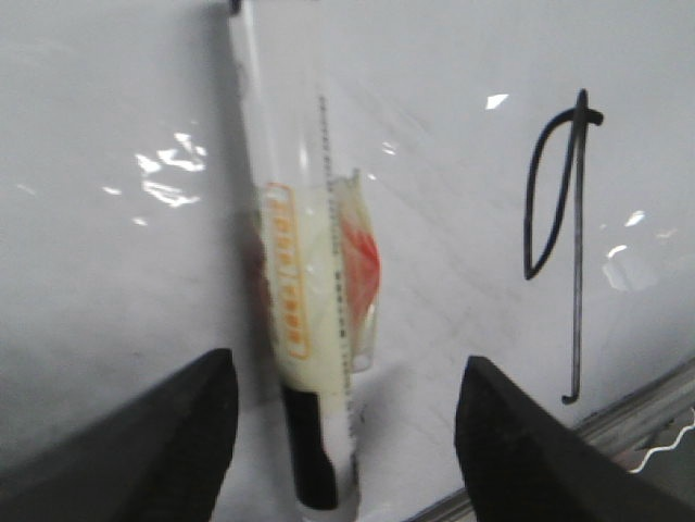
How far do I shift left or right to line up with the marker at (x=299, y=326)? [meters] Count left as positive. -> 0.009
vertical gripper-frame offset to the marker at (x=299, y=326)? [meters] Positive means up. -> 0.022
